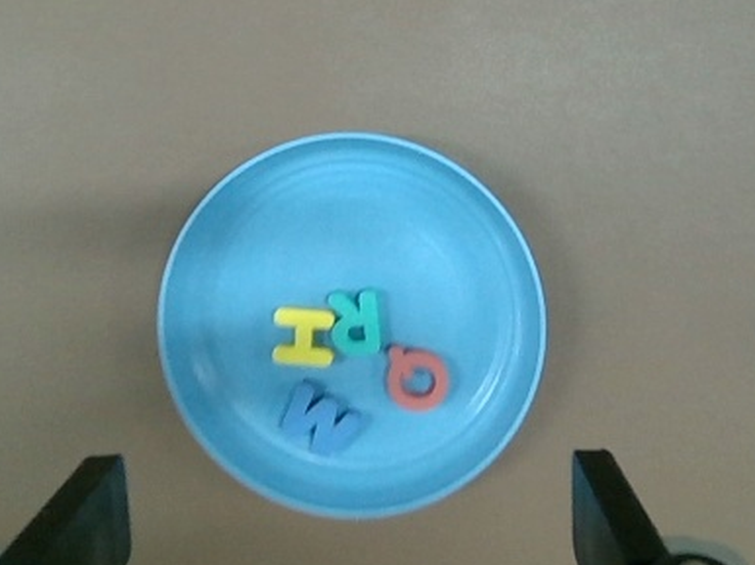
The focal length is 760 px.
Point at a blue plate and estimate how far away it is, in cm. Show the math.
Location: (347, 214)
Endpoints: (159, 325), (544, 325)
Apparent size = 544 − 159 = 385 px
Real size ≈ 19.8 cm
Depth = focal length × real size ÷ apparent size = 760 × 19.8 ÷ 385 = 39.1 cm
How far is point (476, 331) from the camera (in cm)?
39.8
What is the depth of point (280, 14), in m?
0.402
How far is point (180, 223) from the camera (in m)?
0.411
